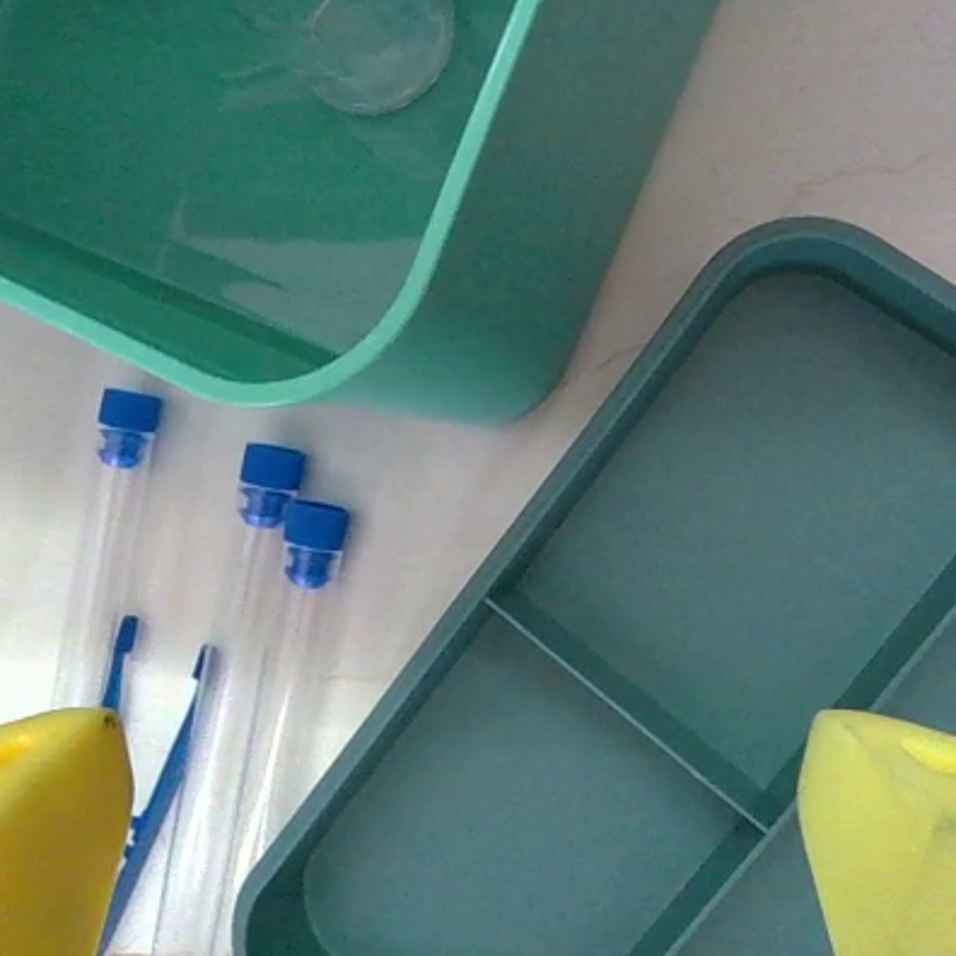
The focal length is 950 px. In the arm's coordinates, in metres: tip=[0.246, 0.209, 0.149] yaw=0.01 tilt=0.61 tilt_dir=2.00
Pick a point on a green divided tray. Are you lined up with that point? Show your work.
Green divided tray: at (848, 493)
Going straight down, the gripper lands at: (620, 614)
Error right in the image ≈ 0.050 m
Error up in the image ≈ 0.028 m
Image right, in the arm's axes = (cos(yaw), sin(yaw)) = (cos(0.01), sin(0.01)) = (1.000, 0.010)
Image up, in the arm's axes = (-sin(yaw), cos(yaw)) = (-0.010, 1.000)
Move = error right · image right + error up · image up = 0.050 · (1.000, 0.010) + 0.028 · (-0.010, 1.000) = (0.050, 0.029) m
Target = tip + move = (0.246, 0.209) + (0.050, 0.029) = (0.296, 0.238) m
Length of the move = √(0.050² + 0.029²) = 0.058 m
Lined up (within 0.02 m)? 0.058 ≥ 0.02, so no
